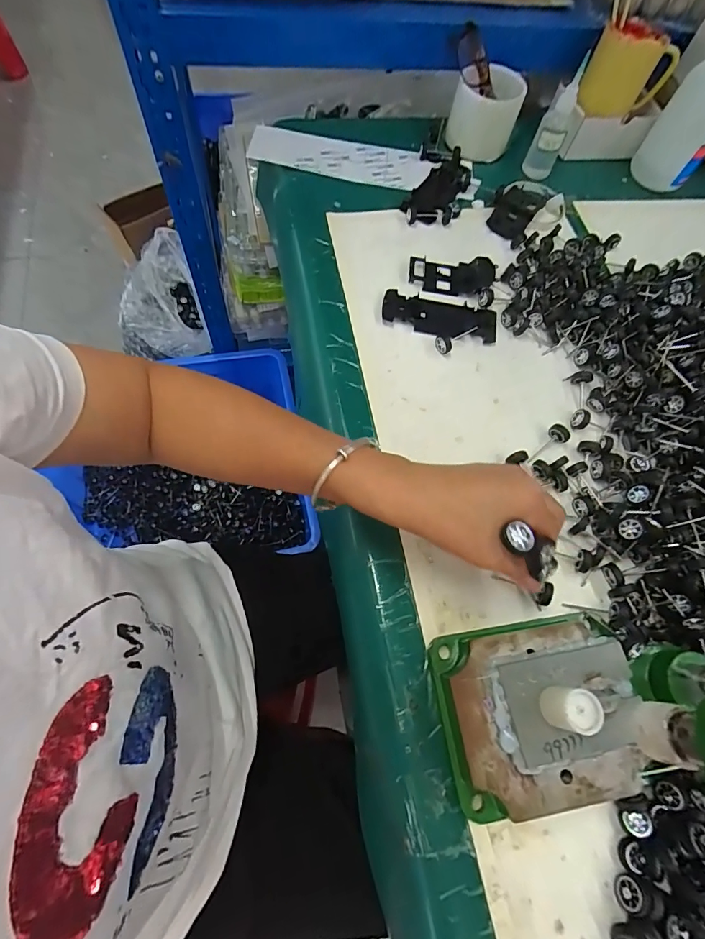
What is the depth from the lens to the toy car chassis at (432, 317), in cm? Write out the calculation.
Opposite edges: (381, 306), (496, 331)
Physical size across the line of sight ≈ 12.8 cm
Apparent size = √((496 − 381)² + (331 − 306)²) = 118 px
Focal length ≈ 430 px
Depth = focal length × physical size ÷ apparent size = 430 × 12.8 ÷ 118 = 46.6 cm
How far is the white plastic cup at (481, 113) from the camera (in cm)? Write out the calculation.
Opposite edges: (500, 65), (468, 160)
Physical size across the line of sight ≈ 13.3 cm
Apparent size = √((500 − 468)² + (160 − 65)²) = 100 px
Depth = focal length × physical size ÷ apparent size = 430 × 13.3 ÷ 100 = 57.2 cm
